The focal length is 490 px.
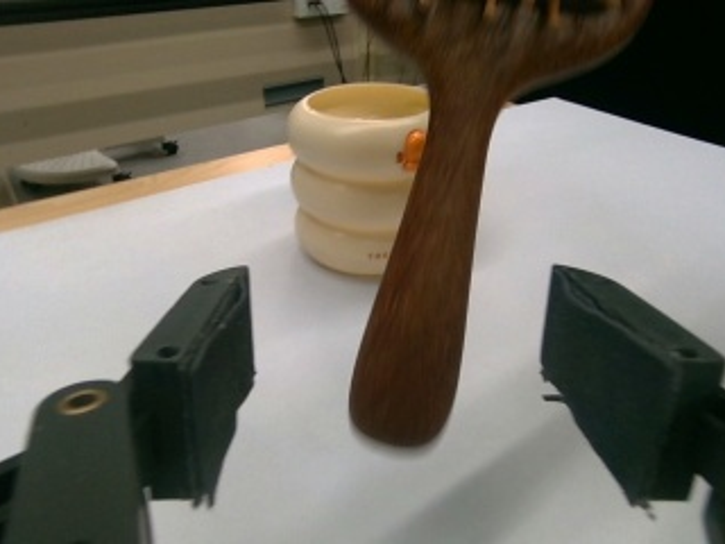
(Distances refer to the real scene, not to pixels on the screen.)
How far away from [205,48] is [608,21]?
1.409 metres

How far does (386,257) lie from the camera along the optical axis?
0.982 ft

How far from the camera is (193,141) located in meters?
2.080

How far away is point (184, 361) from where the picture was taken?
0.069 meters

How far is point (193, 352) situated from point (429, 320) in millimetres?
74

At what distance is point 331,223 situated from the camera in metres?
0.296

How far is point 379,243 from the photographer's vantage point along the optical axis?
29.5 cm

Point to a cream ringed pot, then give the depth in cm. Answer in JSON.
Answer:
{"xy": [359, 173], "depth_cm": 26.9}

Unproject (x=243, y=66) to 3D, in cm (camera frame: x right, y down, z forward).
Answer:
(-34.4, -59.2, 140.5)

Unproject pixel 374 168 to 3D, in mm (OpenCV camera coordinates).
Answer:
(7, -56, 266)

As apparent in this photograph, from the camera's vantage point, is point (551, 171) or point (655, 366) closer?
point (655, 366)

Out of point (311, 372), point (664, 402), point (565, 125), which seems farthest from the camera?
point (565, 125)

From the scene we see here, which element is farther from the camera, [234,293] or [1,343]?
[1,343]

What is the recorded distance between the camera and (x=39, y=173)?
1.659 m

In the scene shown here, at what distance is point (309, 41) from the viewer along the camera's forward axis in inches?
57.04

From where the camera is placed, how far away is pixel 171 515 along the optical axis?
0.186 metres

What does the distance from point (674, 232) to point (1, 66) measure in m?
1.363

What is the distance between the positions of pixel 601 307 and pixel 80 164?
198.0cm
